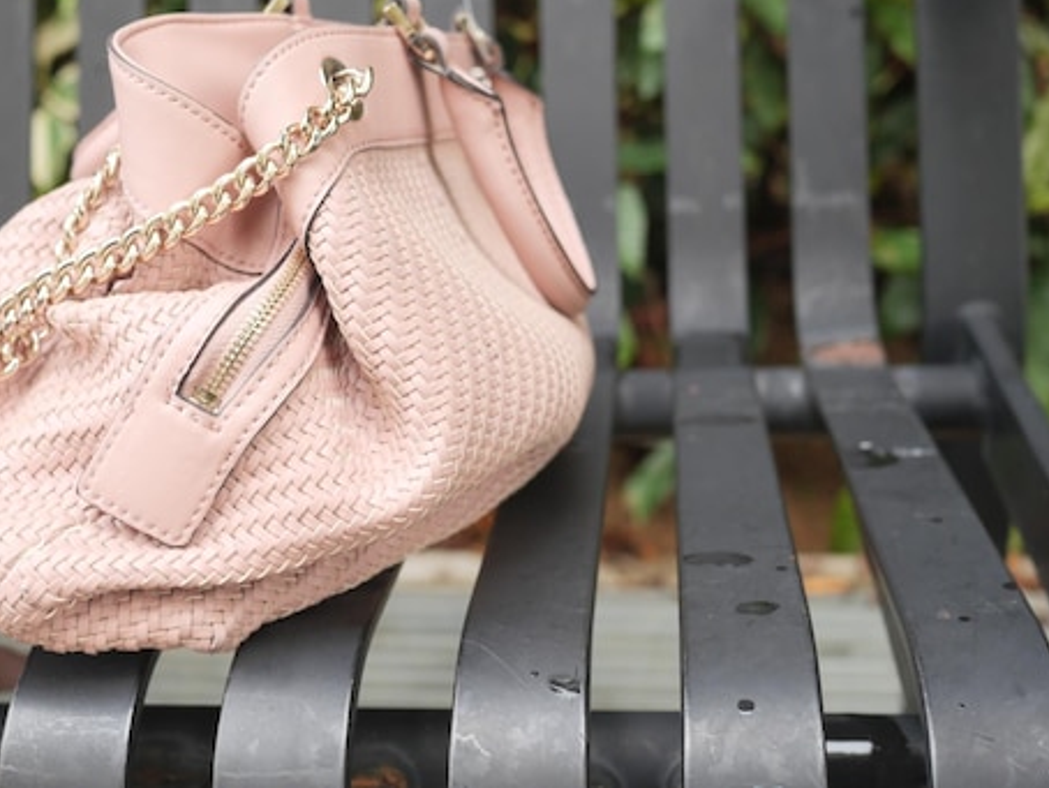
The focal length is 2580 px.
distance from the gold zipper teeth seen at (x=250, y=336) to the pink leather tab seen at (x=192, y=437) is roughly 5.3 centimeters
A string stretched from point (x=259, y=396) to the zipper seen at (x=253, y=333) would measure 2.9 centimeters.
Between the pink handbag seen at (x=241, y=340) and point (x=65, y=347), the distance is 9.7 centimeters.
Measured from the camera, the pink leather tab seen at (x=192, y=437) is 108.5 centimeters away.
